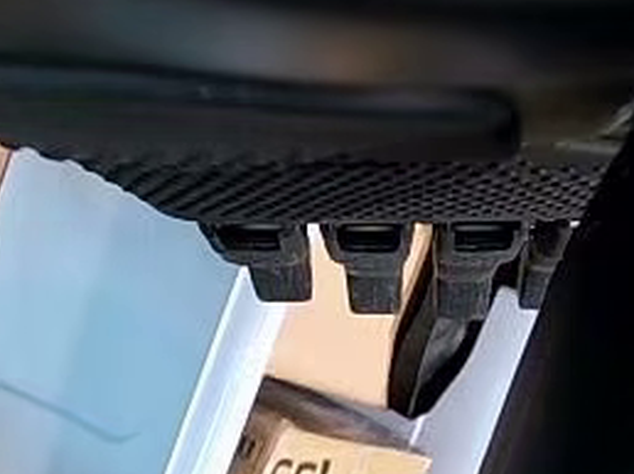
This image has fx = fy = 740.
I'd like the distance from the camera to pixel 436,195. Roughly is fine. about 10 centimetres
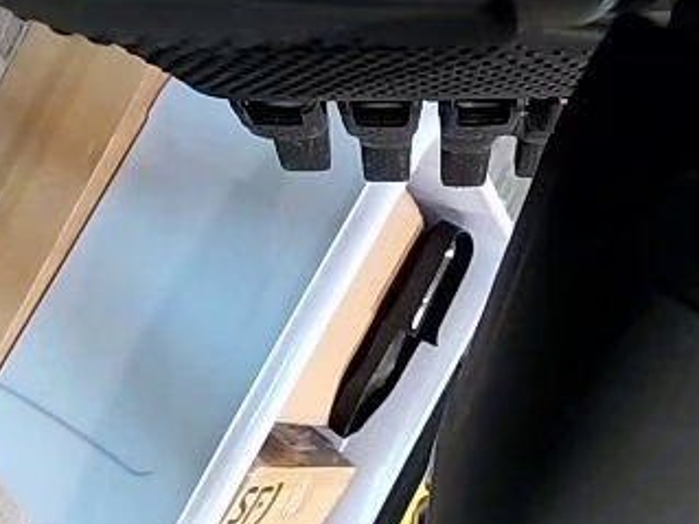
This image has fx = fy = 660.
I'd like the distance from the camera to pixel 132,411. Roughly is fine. about 61 centimetres
